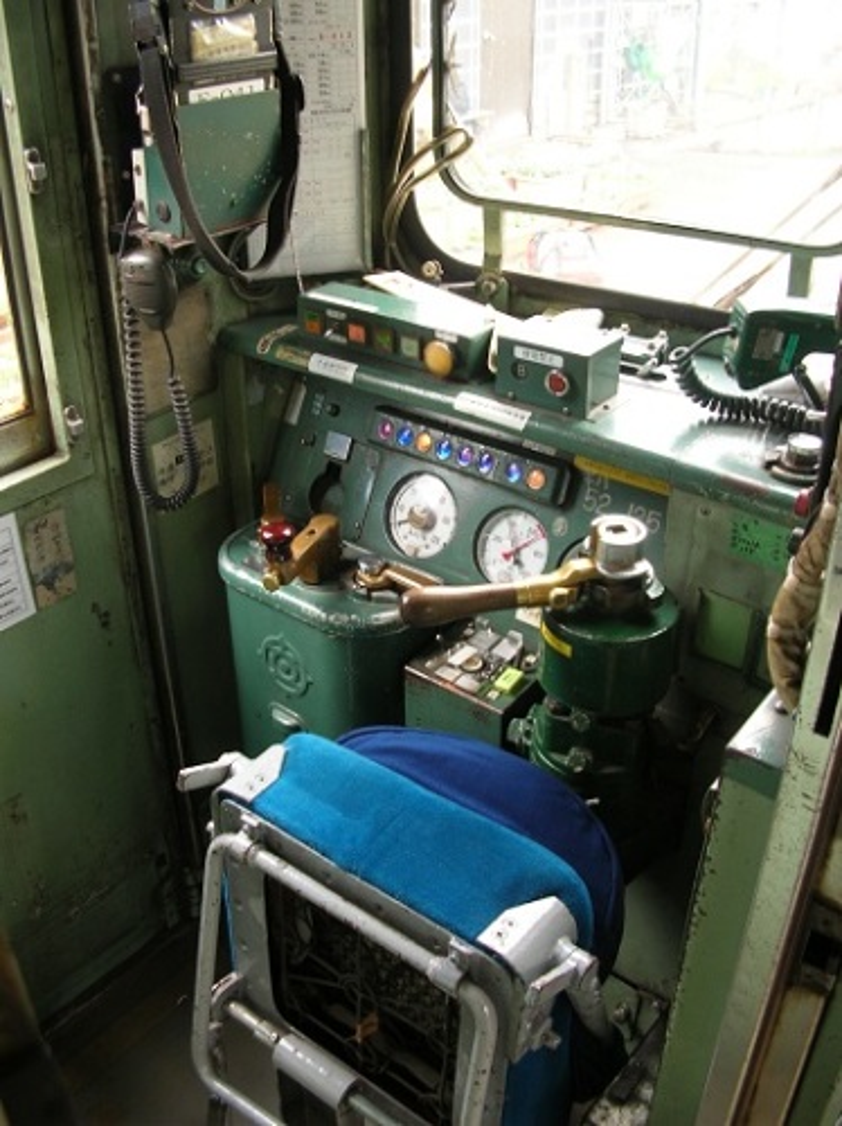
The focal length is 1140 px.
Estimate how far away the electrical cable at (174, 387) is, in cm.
140.0
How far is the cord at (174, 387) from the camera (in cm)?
140.0
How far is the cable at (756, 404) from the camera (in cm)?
128.3
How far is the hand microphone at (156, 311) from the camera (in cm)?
138.0
